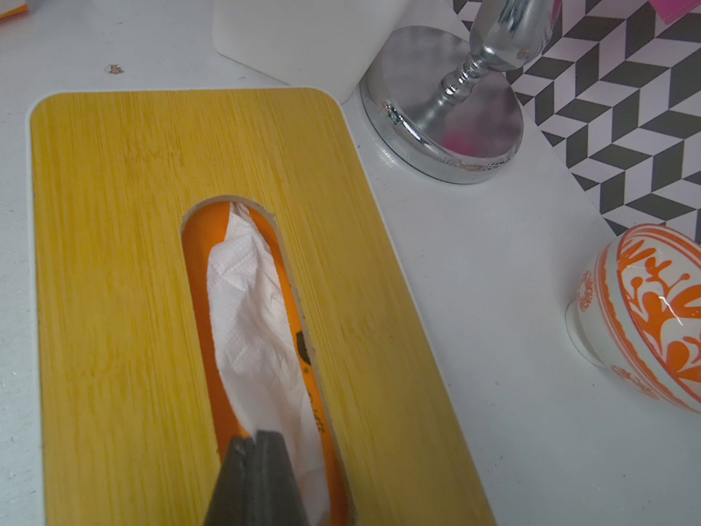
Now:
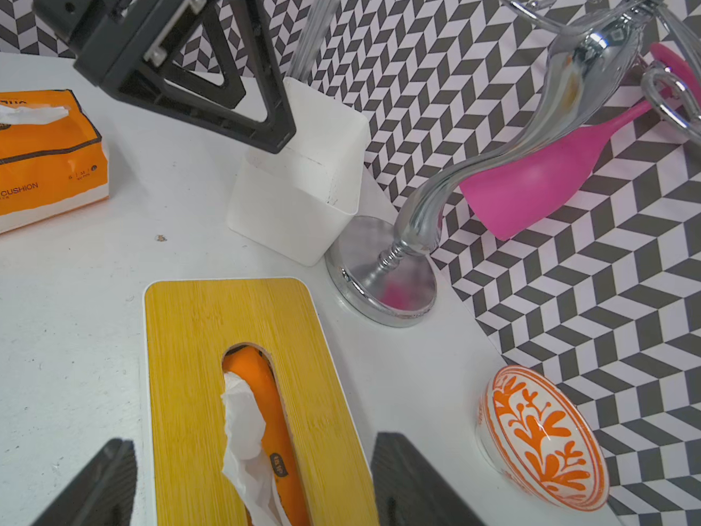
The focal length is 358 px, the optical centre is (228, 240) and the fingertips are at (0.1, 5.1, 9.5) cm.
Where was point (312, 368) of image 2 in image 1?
[351, 237]
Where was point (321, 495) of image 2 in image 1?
[366, 448]
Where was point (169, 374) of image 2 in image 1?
[80, 255]
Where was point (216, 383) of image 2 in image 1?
[169, 267]
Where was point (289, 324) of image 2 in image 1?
[307, 164]
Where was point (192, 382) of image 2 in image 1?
[122, 268]
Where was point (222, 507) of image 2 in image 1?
[181, 492]
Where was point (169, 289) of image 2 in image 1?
[79, 107]
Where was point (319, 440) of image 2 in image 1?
[361, 355]
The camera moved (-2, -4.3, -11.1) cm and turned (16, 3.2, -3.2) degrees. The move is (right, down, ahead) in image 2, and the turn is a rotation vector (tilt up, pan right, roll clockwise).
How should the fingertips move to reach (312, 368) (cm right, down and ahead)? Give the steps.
In image 1: (351, 237)
Lens distortion: small, but non-square pixels can throw off triangulation
Depth by eye ~ 24.8 cm
Right of the camera ~ 5.8 cm
Down from the camera ~ 8.3 cm
Offset = (right, down, depth) - fingertips = (5.8, 8.3, 24.8) - (0.1, 5.1, 9.5) = (5.7, 3.2, 15.3) cm
Is that point where the fingertips would close? no
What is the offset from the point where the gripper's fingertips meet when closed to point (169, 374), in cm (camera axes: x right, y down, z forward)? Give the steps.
In image 1: (80, 255)
Lens distortion: small
Without the rotation = (80, 255) rotated by (-16, -3.2, 3.2) degrees = (44, 351)
Shift in x = 44 - 169 = -125 px
Pixels from centre = 44 - 228 = -184 px
Depth = (focal length * move right - pixels from centre * move ahead) / shift = (358 * (-2) - (-184) * (-11.1)) / (-125) = (-716 - 2042.4) / (-125) = -2758.4 / (-125) = 22.1 cm
Right of the camera ~ -3.7 cm
Down from the camera ~ 7.7 cm
Offset = (right, down, depth) - fingertips = (-3.7, 7.7, 22.1) - (0.1, 5.1, 9.5) = (-3.8, 2.6, 12.6) cm
Is that point where the fingertips would close? no
